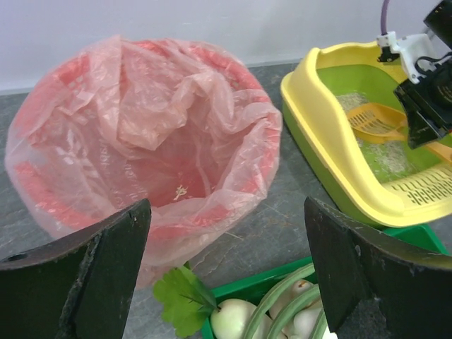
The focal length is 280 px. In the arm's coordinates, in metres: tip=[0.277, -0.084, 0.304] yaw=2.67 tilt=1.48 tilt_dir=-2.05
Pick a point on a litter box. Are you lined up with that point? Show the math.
Litter box: at (391, 185)
Spot straight below the gripper: (212, 292)
Error right in the image ≈ 0.275 m
Error up in the image ≈ 0.158 m
Image right, in the arm's axes = (cos(yaw), sin(yaw)) = (cos(2.67), sin(2.67)) = (-0.891, 0.454)
Image up, in the arm's axes = (-sin(yaw), cos(yaw)) = (-0.454, -0.891)
Move = error right × image right + error up × image up = 0.275 × (-0.891, 0.454) + 0.158 × (-0.454, -0.891) = (-0.317, -0.016) m
Target = tip + move = (0.277, -0.084) + (-0.317, -0.016) = (-0.040, -0.100) m
Length of the move = √((-0.317)² + (-0.016)²) = 0.317 m
Lined up (within 0.02 m)? 0.317 ≥ 0.02, so no
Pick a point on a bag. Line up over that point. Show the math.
Bag: at (165, 121)
Spot straight below the gripper: (212, 292)
Error right in the image ≈ -0.066 m
Error up in the image ≈ 0.171 m
Image right, in the arm's axes = (cos(yaw), sin(yaw)) = (cos(2.67), sin(2.67)) = (-0.891, 0.454)
Image up, in the arm's axes = (-sin(yaw), cos(yaw)) = (-0.454, -0.891)
Move = error right × image right + error up × image up = -0.066 × (-0.891, 0.454) + 0.171 × (-0.454, -0.891) = (-0.019, -0.182) m
Target = tip + move = (0.277, -0.084) + (-0.019, -0.182) = (0.258, -0.266) m
Length of the move = √((-0.019)² + (-0.182)²) = 0.183 m
Already lined up (within 0.02 m)? 0.183 ≥ 0.02, so no
